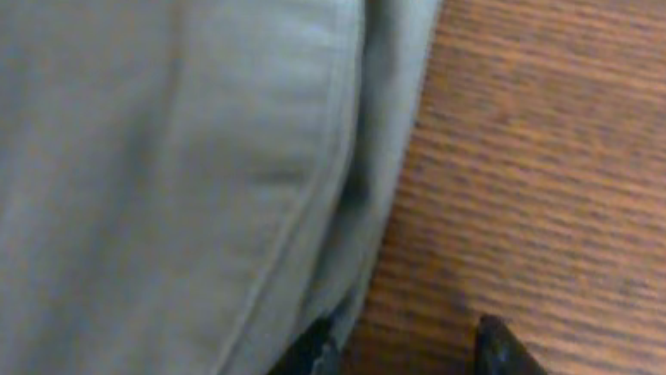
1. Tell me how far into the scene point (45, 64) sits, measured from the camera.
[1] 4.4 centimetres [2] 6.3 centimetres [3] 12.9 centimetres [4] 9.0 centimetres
[3]
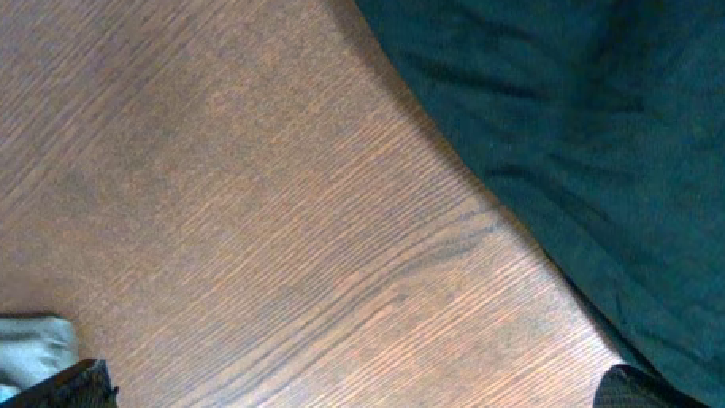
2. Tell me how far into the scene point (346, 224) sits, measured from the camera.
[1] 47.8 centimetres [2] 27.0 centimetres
[2]
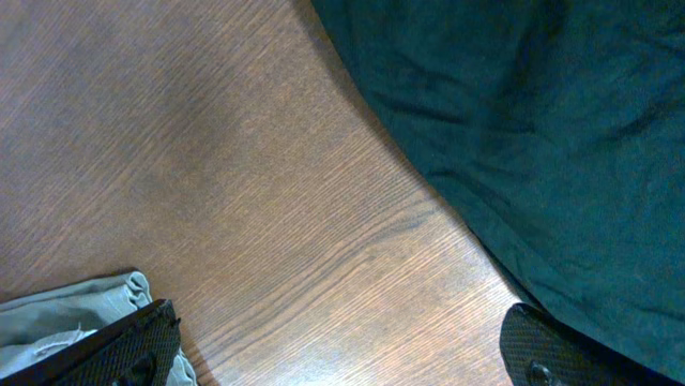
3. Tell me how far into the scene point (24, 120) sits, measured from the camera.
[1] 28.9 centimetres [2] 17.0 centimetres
[1]
